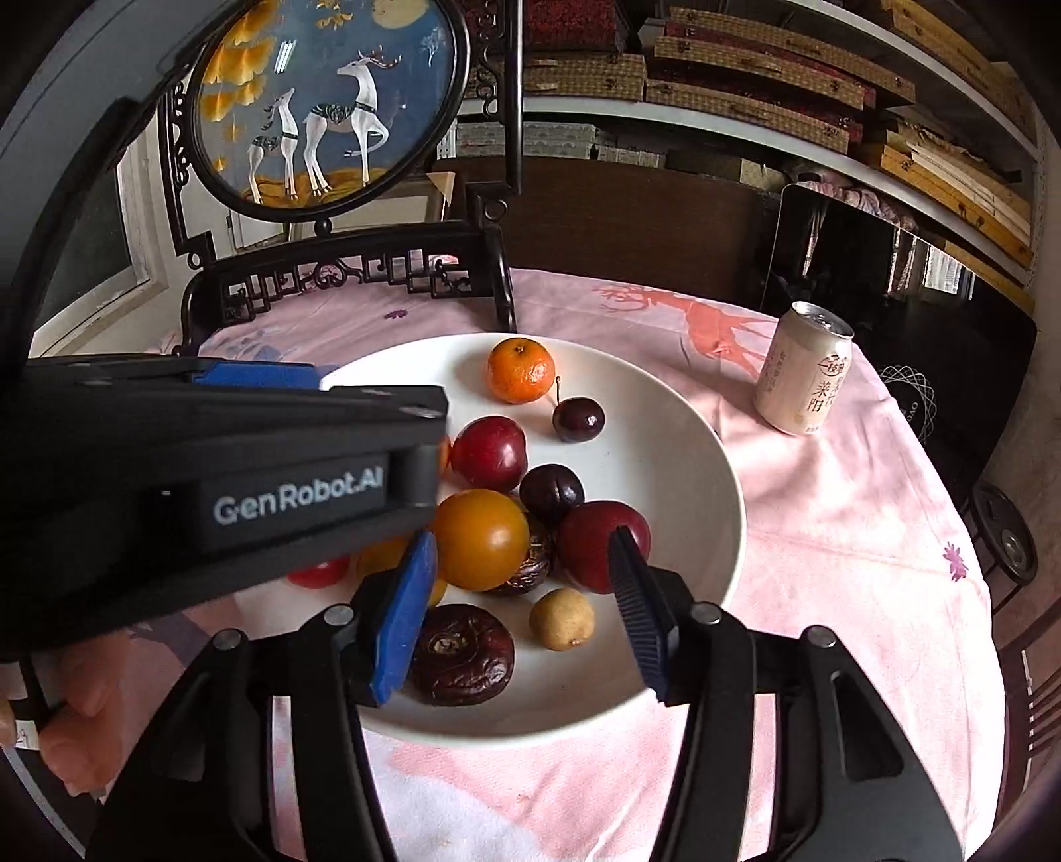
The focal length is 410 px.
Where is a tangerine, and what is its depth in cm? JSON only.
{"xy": [521, 370], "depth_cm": 25.2}
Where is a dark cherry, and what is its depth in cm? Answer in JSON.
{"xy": [579, 420], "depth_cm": 23.0}
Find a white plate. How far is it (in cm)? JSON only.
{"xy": [670, 458], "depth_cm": 21.8}
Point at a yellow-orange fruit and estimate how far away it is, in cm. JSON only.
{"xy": [479, 539], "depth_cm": 14.0}
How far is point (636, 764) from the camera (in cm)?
11.3
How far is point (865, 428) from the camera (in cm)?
26.8
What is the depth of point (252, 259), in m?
0.345
